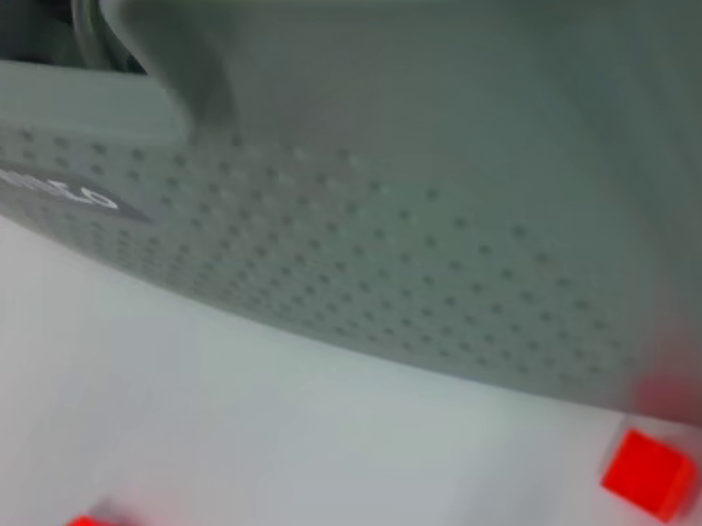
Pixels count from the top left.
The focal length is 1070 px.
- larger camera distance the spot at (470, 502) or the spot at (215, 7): the spot at (470, 502)
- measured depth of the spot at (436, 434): 288 mm
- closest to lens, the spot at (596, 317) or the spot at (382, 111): the spot at (382, 111)
